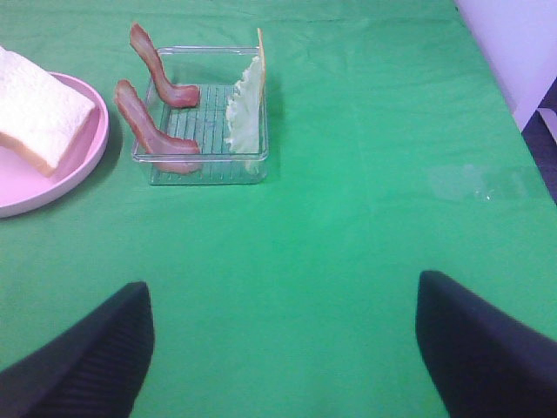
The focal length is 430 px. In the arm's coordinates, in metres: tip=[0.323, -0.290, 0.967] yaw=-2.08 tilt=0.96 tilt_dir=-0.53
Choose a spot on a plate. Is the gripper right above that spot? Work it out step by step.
Plate: pixel (26, 189)
Where the gripper would land: below the image
Offset right in the image: about -0.237 m
Offset up in the image: about 0.210 m
Image right, in the arm's axes = (cos(yaw), sin(yaw)) = (cos(-2.08), sin(-2.08)) = (-0.487, -0.873)
Image up, in the arm's axes = (-sin(yaw), cos(yaw)) = (0.873, -0.487)
Move = offset right * image right + offset up * image up = -0.237 * (-0.487, -0.873) + 0.210 * (0.873, -0.487) = (0.299, 0.105) m
Target = tip + move = (0.323, -0.290) + (0.299, 0.105) = (0.622, -0.185) m
Length of the move = sqrt(0.299^2 + 0.105^2) = 0.317 m
Lined up (within 0.02 m)? 0.317 >= 0.02, so no
